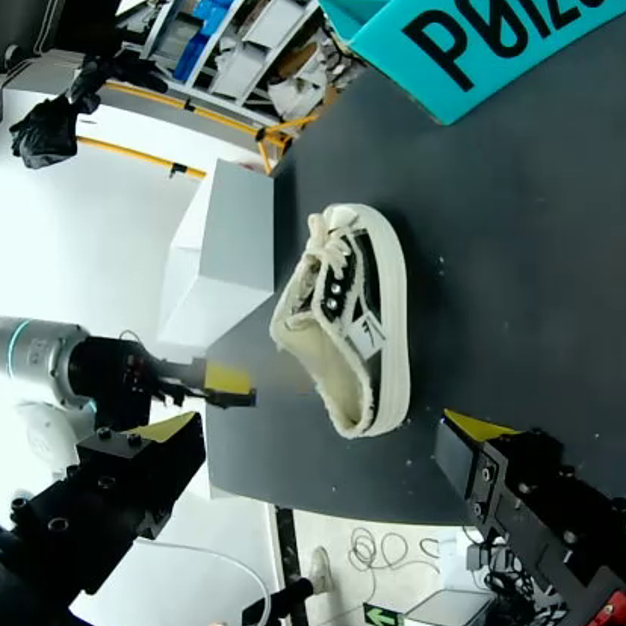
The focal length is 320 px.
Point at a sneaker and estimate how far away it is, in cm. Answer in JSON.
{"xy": [343, 327], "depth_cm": 28.5}
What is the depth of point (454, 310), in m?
0.273
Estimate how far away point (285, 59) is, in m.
2.011
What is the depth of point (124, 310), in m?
1.456
